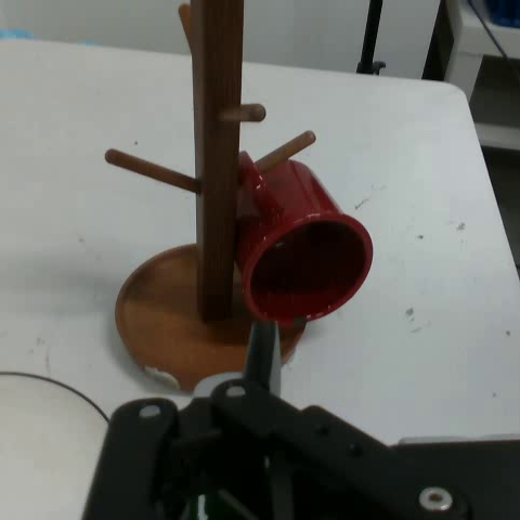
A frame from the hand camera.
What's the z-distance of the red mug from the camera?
About 52.4 centimeters.
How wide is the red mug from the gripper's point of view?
9.2 centimeters
